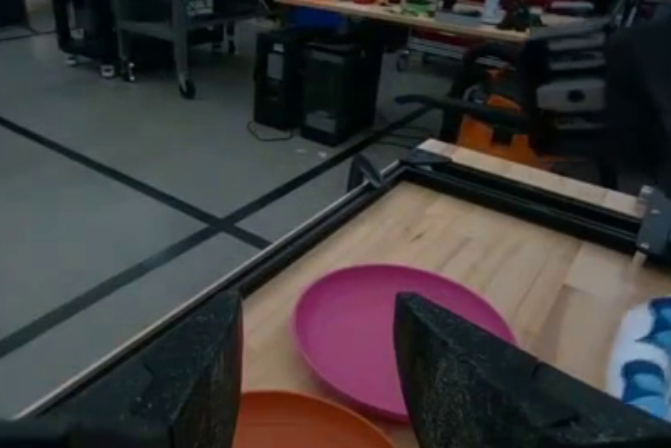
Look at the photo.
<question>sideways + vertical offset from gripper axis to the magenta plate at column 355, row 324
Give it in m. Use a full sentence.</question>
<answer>To point right at the magenta plate at column 355, row 324, I need to shift 0.06 m right and 0.21 m down.</answer>
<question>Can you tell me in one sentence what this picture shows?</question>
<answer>A robot gripper's two dark fingers reach over a wooden tabletop holding a magenta plate and an orange dish, with a workshop-like room behind it.</answer>
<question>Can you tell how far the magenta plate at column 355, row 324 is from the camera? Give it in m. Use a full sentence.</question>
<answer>The magenta plate at column 355, row 324 appears at a camera distance of 0.52 m.</answer>
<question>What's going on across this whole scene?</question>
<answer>Two dark gripper fingers hover over a light wooden table with a black frame along its edges, where a magenta plate, part of an orange dish and a blue-and-white patterned item are visible. Beyond the table is a grey floor marked with black lines. In the background there are a wheeled cart, some black box-shaped equipment and a cluttered workbench.</answer>
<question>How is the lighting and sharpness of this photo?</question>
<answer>Rather dim and slightly soft</answer>
